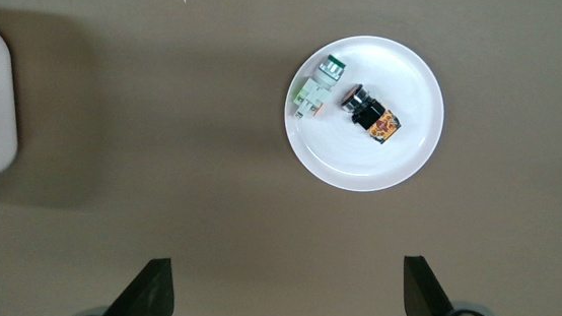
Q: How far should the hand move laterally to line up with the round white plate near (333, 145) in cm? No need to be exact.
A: Maybe 4cm right.
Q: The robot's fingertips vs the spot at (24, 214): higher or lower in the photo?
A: In the photo, the robot's fingertips appear lower than the spot at (24, 214).
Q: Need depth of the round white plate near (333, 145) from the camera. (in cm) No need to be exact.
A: 48cm or so.
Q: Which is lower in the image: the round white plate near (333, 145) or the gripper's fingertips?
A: The gripper's fingertips are lower in the image.
